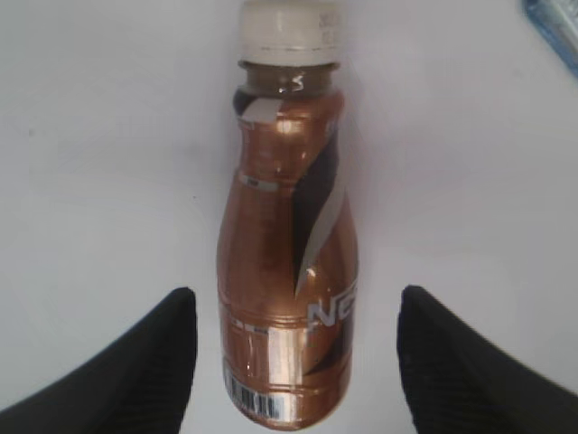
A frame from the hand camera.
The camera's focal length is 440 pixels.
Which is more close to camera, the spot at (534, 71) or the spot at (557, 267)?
spot at (534, 71)
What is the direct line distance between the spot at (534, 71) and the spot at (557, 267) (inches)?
3.6
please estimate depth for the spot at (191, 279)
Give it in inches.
8.9
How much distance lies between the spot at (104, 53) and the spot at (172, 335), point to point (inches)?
5.1
